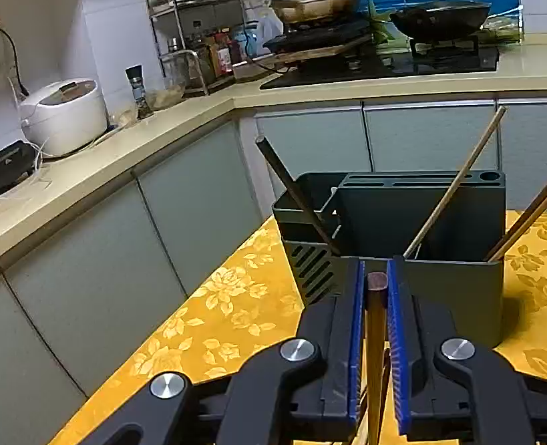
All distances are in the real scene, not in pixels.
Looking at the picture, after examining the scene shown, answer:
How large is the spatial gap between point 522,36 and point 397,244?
50.39 inches

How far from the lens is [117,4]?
1.268 metres

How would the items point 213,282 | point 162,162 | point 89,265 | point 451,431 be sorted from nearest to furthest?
point 451,431 < point 213,282 < point 89,265 < point 162,162

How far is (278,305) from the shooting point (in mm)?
520

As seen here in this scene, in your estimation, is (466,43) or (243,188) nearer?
(466,43)

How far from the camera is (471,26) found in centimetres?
100.9

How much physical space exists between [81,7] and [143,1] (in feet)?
0.932

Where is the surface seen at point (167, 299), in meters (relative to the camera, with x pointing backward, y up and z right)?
(-1.117, -0.217, -0.303)

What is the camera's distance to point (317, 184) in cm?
43.9

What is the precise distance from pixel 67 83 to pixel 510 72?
50.43 inches

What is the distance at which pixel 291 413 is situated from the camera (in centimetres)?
6.9

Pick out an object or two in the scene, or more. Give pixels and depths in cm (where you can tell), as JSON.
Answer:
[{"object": "rice cooker", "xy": [64, 118], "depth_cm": 108.9}, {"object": "brown chopstick", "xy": [373, 369]}]

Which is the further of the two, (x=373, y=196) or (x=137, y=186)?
(x=137, y=186)

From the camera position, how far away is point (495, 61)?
966mm

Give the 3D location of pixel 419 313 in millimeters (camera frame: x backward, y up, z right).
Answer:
(-88, -22, 32)

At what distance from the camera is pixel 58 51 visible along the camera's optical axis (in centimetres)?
132.0

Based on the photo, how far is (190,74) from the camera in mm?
1458

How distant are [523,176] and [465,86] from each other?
0.960 ft
